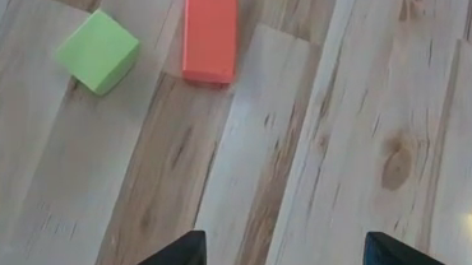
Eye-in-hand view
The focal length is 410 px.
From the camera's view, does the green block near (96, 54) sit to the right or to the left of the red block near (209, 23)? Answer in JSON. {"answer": "left"}
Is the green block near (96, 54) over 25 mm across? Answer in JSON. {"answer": true}
